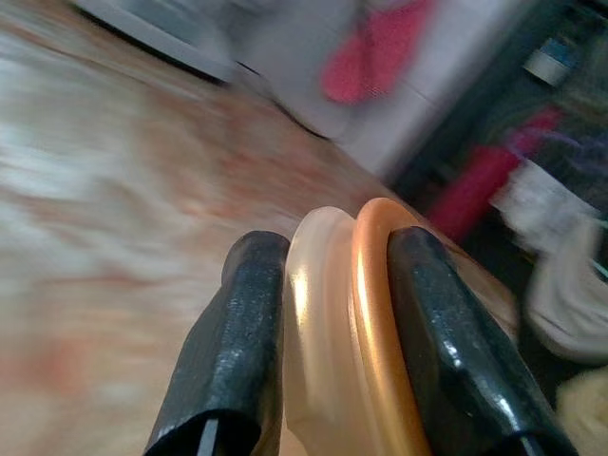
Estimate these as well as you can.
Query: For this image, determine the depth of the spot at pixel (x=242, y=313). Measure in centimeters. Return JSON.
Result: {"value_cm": 6.5}
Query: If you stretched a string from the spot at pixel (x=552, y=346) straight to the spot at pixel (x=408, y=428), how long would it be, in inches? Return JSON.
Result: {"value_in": 26.5}
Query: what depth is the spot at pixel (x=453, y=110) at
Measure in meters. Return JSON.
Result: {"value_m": 0.818}
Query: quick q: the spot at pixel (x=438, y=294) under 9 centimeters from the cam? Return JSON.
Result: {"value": true}
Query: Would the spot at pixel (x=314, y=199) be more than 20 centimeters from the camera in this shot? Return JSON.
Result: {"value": true}
